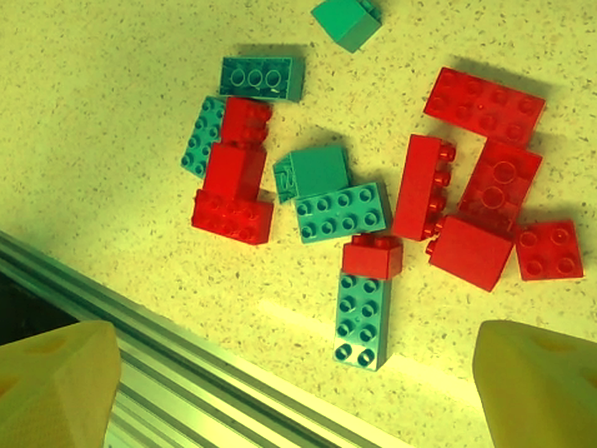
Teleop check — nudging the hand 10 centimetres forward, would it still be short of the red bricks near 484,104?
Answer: Yep
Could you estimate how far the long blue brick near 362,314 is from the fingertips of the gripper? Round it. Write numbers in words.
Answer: Twenty-four centimetres
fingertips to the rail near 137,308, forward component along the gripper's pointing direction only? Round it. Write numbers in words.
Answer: Twenty-eight centimetres
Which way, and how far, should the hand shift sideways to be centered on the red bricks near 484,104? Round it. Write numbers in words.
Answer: Right: twelve centimetres
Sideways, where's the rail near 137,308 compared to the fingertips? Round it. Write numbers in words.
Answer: Left: fourteen centimetres
